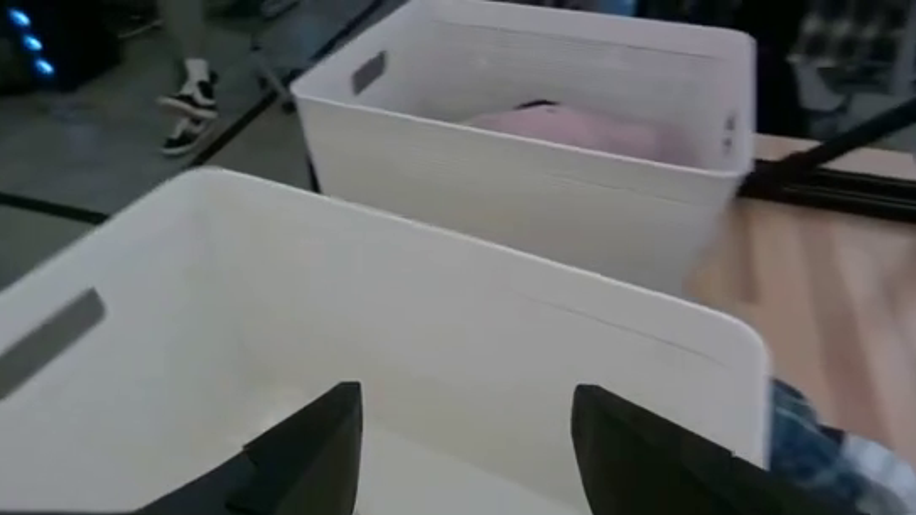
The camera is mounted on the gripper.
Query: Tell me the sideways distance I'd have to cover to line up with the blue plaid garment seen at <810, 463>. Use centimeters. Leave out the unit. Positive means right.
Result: +26.8
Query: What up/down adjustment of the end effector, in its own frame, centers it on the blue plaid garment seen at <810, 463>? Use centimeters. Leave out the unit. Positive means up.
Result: -17.8
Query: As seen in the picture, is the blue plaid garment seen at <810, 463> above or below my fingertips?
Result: below
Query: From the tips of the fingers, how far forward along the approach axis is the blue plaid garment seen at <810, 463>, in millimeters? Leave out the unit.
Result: 227
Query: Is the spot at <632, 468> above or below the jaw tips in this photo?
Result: below
